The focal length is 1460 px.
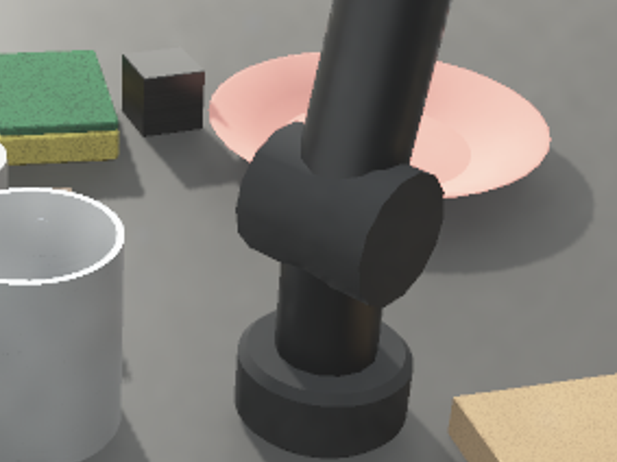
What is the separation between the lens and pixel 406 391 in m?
0.645

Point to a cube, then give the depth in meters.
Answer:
(162, 92), 0.885 meters

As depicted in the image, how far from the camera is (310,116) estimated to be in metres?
0.596

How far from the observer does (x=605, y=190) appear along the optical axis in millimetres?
880

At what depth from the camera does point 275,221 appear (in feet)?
1.973

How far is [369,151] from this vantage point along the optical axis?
585mm

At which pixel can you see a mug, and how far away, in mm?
(29,336), 578 mm
